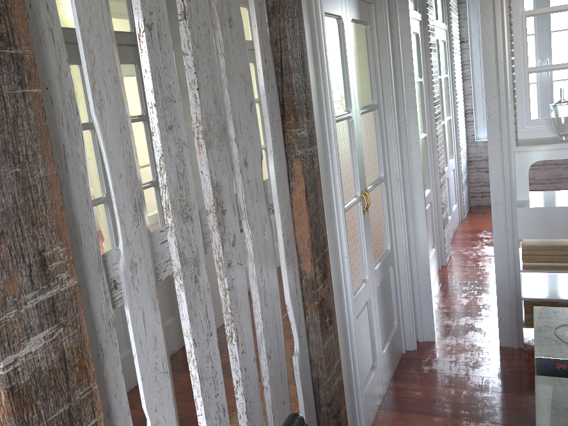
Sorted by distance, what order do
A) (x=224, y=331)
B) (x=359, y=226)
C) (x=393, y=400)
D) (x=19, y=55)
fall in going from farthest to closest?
(x=224, y=331)
(x=393, y=400)
(x=359, y=226)
(x=19, y=55)

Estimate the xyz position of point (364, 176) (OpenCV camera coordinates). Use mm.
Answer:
(409, -183, 2871)

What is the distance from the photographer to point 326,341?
2152 millimetres

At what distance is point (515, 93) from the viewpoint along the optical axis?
3337mm

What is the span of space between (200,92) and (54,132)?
522 mm

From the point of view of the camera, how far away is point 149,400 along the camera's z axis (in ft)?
4.06

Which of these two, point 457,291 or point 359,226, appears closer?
point 359,226

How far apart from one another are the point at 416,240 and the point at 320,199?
1.57m

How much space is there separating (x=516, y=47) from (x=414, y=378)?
2.02 metres

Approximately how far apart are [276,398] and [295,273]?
422 millimetres

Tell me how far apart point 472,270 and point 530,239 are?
4.77 feet

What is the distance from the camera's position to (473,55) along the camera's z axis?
6.75 m

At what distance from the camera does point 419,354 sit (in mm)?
3514

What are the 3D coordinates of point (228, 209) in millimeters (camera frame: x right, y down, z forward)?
(-154, -10, 1575)

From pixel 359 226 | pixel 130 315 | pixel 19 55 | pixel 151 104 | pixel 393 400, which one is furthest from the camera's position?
pixel 393 400

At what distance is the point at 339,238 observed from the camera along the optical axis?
230 cm

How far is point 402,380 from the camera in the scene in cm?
323

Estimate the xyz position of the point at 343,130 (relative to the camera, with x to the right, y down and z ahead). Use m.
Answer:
(0.27, -0.38, 2.62)

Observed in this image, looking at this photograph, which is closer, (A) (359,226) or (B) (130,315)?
(B) (130,315)

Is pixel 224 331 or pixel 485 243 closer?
pixel 224 331

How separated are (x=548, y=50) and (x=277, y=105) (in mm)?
2198

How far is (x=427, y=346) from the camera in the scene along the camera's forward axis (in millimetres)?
3600

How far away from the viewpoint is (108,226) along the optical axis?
335 cm
